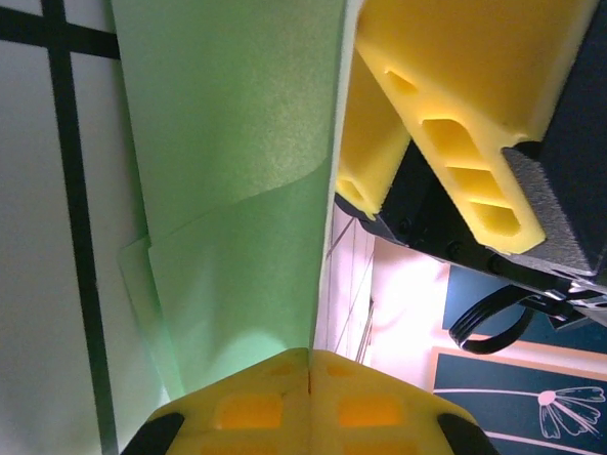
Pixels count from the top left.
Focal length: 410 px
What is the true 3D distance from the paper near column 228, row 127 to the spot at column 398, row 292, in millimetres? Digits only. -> 610
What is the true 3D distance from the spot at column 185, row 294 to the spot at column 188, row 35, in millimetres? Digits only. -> 51
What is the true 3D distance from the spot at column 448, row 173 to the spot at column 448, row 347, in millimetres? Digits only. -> 623
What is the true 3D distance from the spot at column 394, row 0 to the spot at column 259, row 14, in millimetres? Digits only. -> 26
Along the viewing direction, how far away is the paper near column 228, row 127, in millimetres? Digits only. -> 71
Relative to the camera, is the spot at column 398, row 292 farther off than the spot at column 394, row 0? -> Yes
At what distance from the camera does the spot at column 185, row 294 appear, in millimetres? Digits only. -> 87
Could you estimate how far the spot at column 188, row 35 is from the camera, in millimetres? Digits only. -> 64
